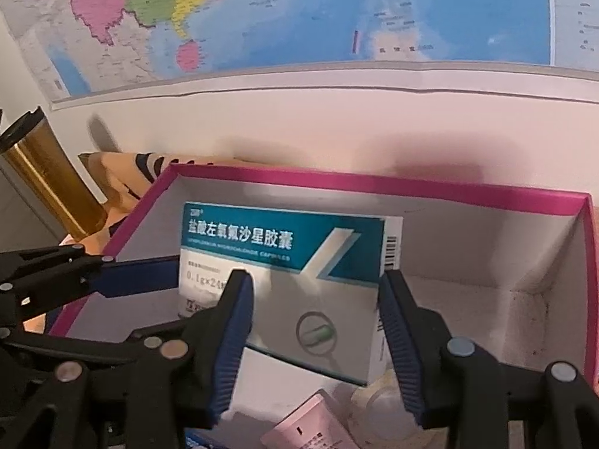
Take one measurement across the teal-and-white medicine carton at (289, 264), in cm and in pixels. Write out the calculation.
Real span ≈ 6.1 cm
Edge pixels: (282, 359), (293, 210)
Span in pixels = √((293 - 282)² + (359 - 210)²) = 149 px
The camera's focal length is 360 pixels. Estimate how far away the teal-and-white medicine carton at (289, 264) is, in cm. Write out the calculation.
Distance from the camera = focal length × real span / span in pixels = 360 × 6.1 / 149 = 14.7 cm
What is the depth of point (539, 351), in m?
0.181
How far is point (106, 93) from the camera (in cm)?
41.4
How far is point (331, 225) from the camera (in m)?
0.138
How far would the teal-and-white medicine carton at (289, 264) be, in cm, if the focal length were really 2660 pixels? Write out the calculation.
Distance from the camera = focal length × real span / span in pixels = 2660 × 6.1 / 149 = 108.9 cm
